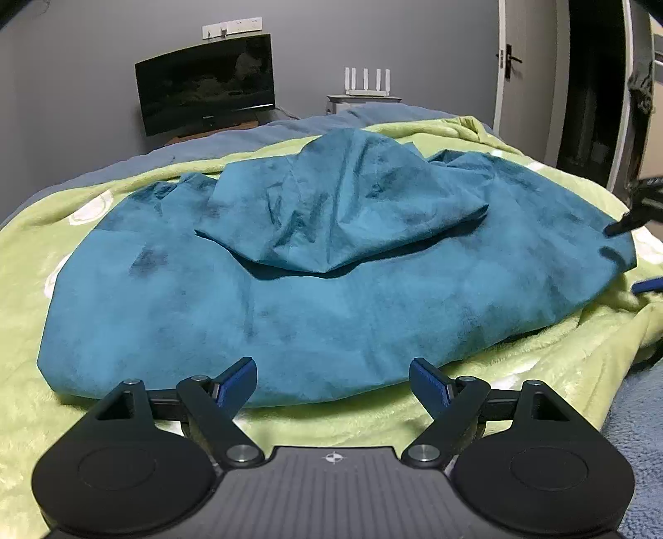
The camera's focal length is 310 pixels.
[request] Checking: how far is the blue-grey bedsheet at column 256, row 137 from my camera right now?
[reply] 0.77m
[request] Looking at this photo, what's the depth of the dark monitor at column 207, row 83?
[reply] 1.38m
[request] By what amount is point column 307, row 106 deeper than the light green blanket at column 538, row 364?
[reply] 1.52m
